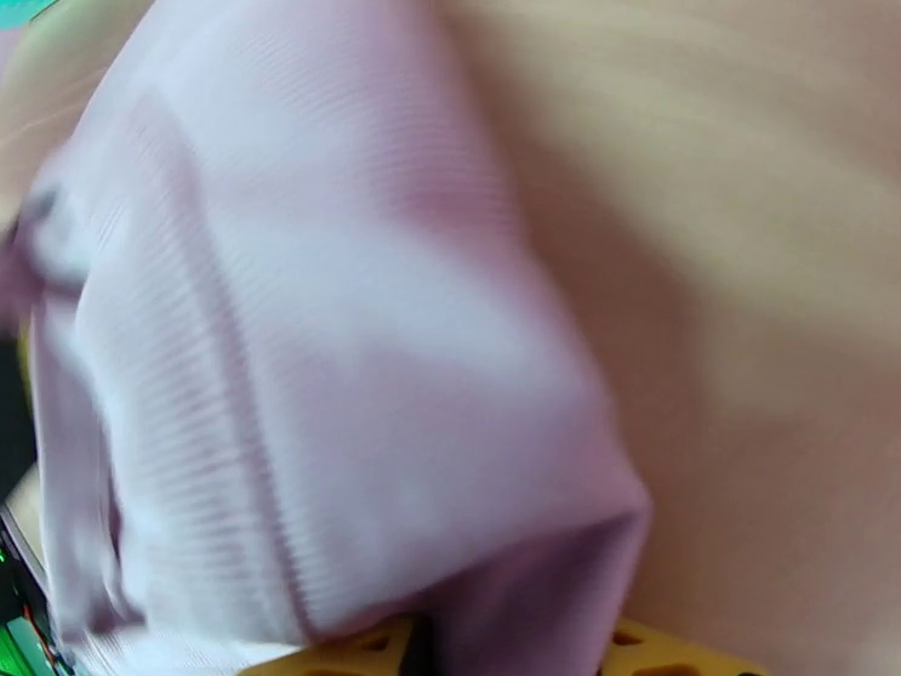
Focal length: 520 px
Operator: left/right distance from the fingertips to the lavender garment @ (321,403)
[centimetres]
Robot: 3.0 cm left.
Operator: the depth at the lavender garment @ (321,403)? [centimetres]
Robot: 8.0 cm.
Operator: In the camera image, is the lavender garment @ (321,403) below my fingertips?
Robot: No.
